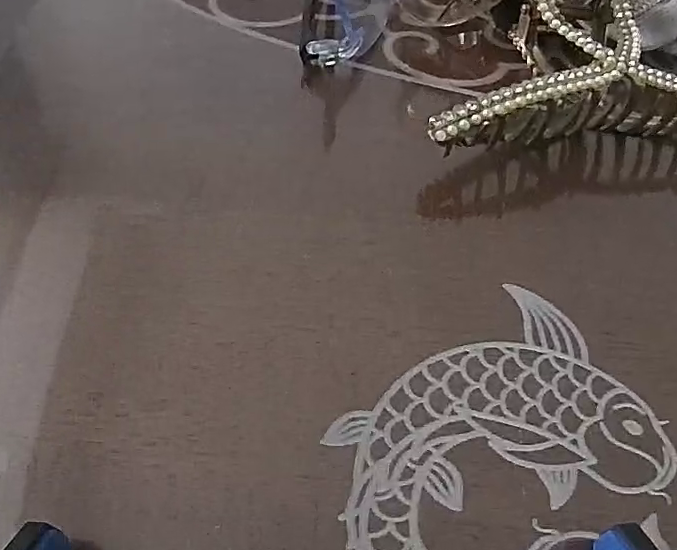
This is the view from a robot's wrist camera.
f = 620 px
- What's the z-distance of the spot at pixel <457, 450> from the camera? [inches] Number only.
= 4.6
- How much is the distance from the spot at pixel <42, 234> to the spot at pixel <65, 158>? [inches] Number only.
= 1.0
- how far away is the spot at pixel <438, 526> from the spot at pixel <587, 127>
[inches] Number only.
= 4.5
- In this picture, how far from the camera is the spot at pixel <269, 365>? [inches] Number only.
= 5.0
